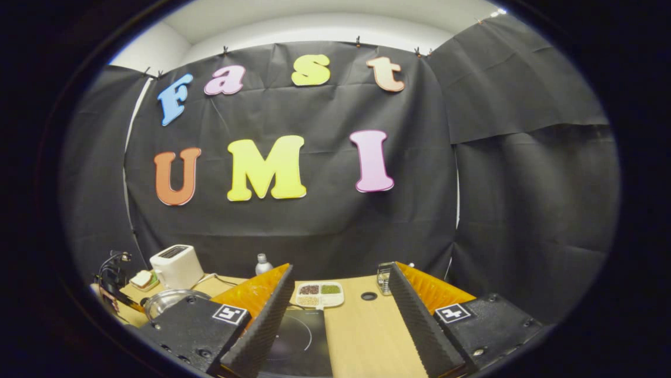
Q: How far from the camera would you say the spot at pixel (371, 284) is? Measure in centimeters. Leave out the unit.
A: 62.2
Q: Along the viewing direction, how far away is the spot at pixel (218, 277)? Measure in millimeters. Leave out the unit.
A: 647
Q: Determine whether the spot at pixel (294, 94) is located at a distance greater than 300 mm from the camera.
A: yes
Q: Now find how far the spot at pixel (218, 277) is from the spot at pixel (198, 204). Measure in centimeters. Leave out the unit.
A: 40.3
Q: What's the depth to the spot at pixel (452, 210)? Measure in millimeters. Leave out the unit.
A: 809
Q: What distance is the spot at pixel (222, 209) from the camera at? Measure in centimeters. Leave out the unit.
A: 77.4
